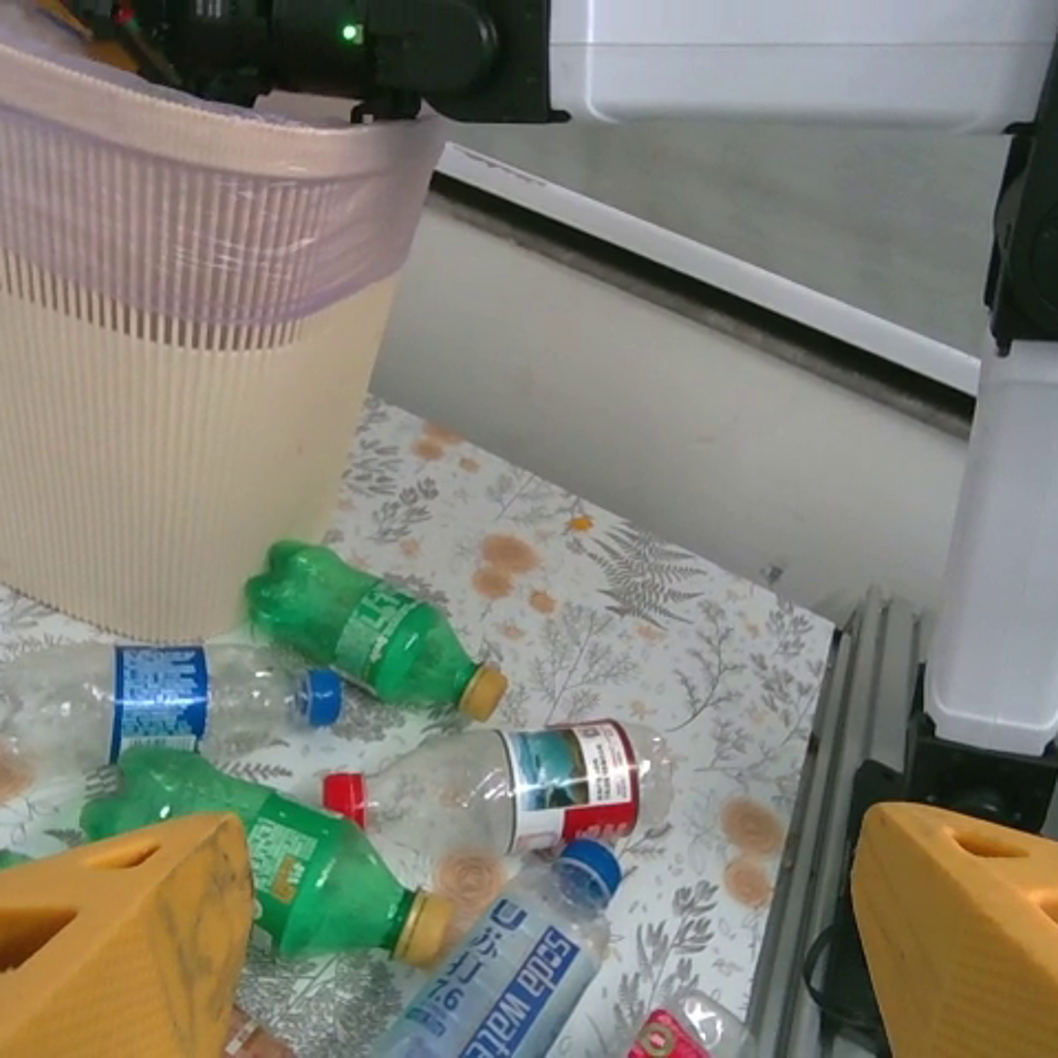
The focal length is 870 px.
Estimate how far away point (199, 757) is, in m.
0.40
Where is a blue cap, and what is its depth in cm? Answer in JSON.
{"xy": [320, 688], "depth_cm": 45.9}
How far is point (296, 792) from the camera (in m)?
0.45
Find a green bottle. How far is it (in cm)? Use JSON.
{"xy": [340, 616], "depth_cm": 49.3}
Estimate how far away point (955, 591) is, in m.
0.38
